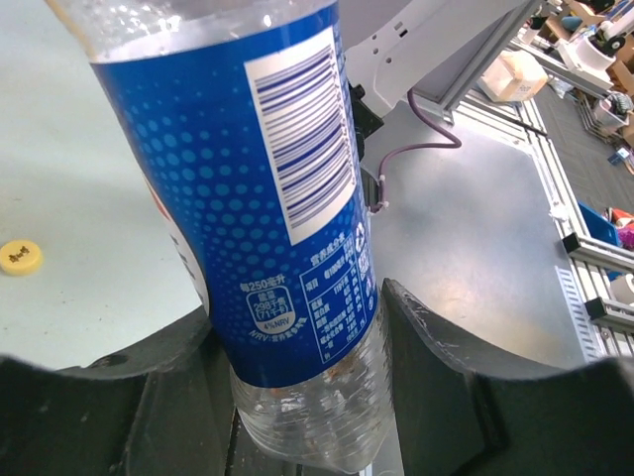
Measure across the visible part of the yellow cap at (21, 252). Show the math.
Physical span ≈ 3.2 cm
Edge pixels: (21, 240), (21, 275)
Span in the image = 275 - 240 = 35 px
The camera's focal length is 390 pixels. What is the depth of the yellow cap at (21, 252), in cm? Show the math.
Depth = focal length * physical span / span in the image = 390 * 3.2 / 35 = 35.7 cm
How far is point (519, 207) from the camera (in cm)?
67.0
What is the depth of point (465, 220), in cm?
59.2
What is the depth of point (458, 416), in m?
0.07
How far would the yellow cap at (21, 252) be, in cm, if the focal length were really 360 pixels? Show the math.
Depth = focal length * physical span / span in the image = 360 * 3.2 / 35 = 32.9 cm
